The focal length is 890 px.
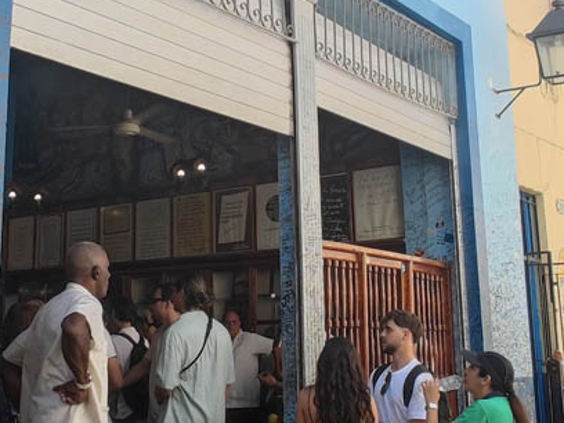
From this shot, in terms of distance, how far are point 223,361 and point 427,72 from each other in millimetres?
3583

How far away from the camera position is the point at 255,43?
581 centimetres

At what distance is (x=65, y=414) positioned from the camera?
3952 mm

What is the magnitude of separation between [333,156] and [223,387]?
12.0ft

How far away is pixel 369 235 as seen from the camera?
8.46 metres

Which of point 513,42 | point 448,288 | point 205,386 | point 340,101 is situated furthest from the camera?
point 513,42

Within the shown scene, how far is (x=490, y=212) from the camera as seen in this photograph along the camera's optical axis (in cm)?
817

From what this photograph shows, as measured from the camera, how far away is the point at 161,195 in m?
9.30

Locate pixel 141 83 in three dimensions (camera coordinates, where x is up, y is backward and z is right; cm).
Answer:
(71, -484, -78)

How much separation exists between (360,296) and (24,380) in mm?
3040

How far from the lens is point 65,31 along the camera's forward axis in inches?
173

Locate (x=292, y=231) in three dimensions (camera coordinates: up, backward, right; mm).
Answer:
(-126, -5933, 58)

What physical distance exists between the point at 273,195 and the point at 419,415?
402 cm

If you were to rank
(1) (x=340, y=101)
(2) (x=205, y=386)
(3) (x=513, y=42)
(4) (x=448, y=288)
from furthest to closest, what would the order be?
(3) (x=513, y=42), (4) (x=448, y=288), (1) (x=340, y=101), (2) (x=205, y=386)

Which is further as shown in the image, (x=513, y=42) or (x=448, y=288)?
(x=513, y=42)

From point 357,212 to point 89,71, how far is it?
14.6 feet

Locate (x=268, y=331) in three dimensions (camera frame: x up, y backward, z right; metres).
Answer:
(-1.14, -8.69, -0.14)

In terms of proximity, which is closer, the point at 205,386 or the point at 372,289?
the point at 205,386

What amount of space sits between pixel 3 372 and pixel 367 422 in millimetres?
1966

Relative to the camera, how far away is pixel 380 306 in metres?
6.89

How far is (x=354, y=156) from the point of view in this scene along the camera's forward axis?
8682mm

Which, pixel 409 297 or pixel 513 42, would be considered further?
pixel 513 42

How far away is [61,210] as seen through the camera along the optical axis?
32.2ft
